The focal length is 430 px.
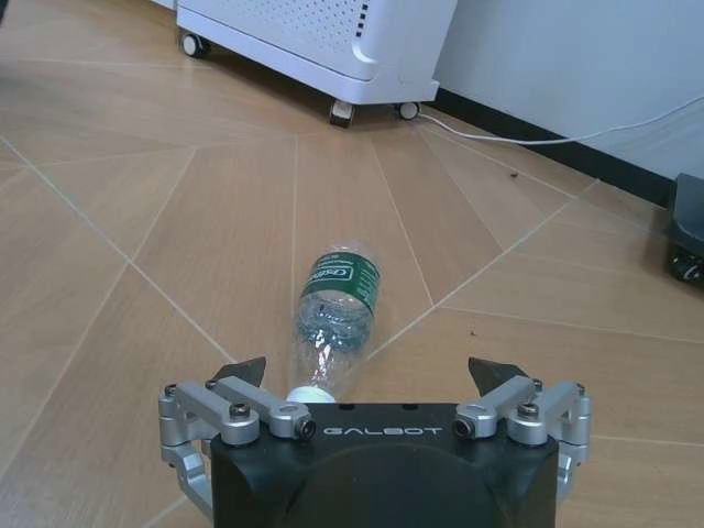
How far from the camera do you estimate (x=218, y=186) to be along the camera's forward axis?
527 mm

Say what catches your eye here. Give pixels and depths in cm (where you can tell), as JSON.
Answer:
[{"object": "clear plastic bottle", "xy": [332, 314]}, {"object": "parquet floor", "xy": [133, 220], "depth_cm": 42.4}]

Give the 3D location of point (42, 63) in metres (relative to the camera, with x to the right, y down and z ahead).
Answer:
(-0.522, -0.350, 0.735)

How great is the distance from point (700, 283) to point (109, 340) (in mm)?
781

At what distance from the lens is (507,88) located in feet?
3.594

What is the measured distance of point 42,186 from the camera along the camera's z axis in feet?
1.424

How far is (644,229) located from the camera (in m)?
0.799

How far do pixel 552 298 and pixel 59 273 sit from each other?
1.634ft

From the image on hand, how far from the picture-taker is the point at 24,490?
0.214 meters

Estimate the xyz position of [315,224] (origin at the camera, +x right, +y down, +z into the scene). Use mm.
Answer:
(-36, -49, 508)

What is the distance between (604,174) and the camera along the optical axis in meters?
1.009

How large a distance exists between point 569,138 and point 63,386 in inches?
44.36

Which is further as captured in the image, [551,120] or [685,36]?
[551,120]

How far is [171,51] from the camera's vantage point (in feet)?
3.381

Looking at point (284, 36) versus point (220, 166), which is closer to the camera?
point (220, 166)

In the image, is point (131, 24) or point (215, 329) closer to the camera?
point (215, 329)

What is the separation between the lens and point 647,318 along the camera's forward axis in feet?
1.702

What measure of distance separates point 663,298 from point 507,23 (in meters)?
0.803
